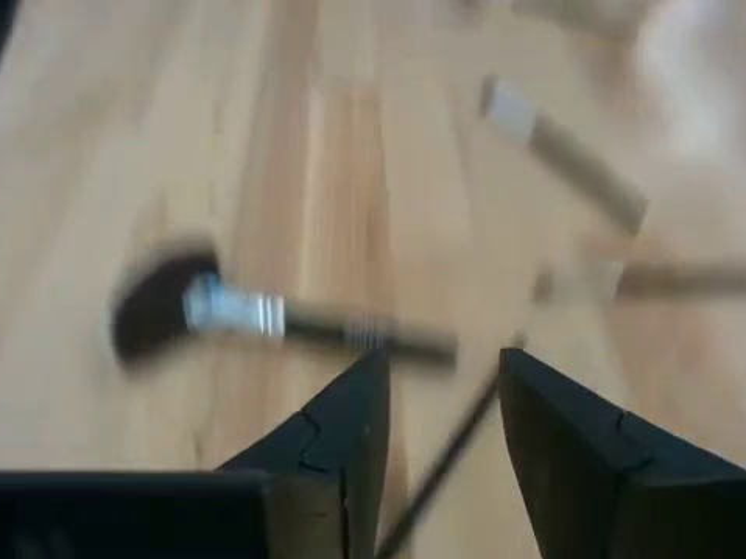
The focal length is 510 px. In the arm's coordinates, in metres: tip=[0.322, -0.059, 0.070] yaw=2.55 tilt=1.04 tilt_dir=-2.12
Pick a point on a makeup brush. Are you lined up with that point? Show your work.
Makeup brush: pixel (178, 304)
Spot straight below the gripper: (450, 496)
Gap right in the picture ≈ -0.120 m
Gap up in the picture ≈ 0.085 m
Picture right, in the arm's axes = (cos(yaw), sin(yaw)) = (cos(2.55), sin(2.55)) = (-0.830, 0.558)
Picture up, in the arm's axes = (-sin(yaw), cos(yaw)) = (-0.558, -0.830)
Move = gap right × picture right + gap up × picture up = -0.120 × (-0.830, 0.558) + 0.085 × (-0.558, -0.830) = (0.052, -0.138) m
Goal = tip + move = (0.322, -0.059) + (0.052, -0.138) = (0.374, -0.197) m
Length of the move = √(0.052² + (-0.138)²) = 0.147 m
Lined up (within 0.02 m)? 0.147 ≥ 0.02, so no
